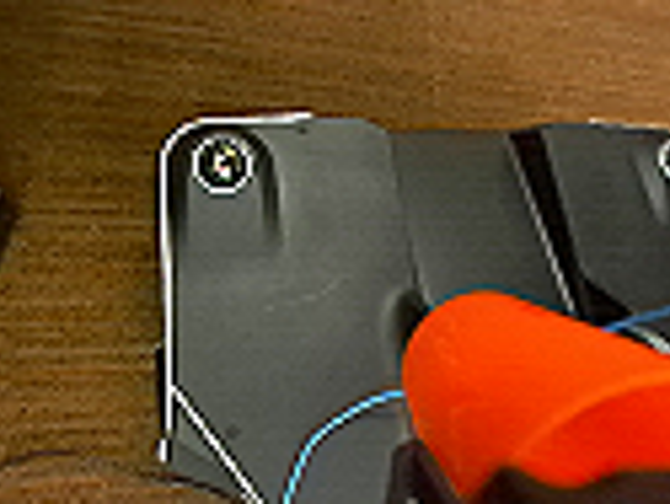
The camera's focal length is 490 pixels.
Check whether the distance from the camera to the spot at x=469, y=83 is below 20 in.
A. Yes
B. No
B.

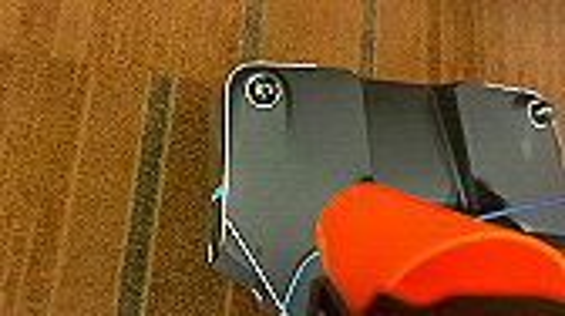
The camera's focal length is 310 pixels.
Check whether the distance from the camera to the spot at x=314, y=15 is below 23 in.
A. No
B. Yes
A.

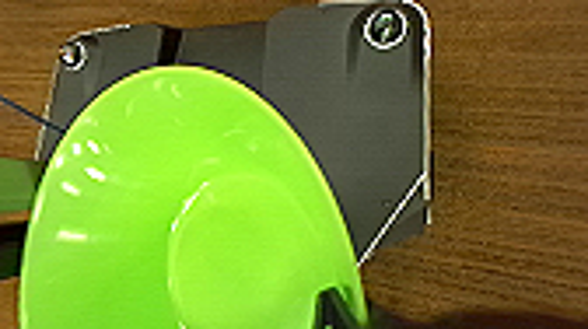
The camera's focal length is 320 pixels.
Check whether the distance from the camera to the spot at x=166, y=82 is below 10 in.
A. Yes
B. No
A.

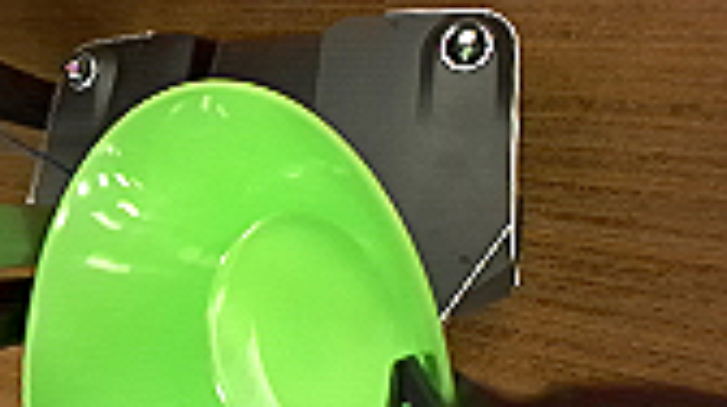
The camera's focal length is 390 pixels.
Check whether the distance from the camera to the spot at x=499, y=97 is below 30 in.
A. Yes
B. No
A.

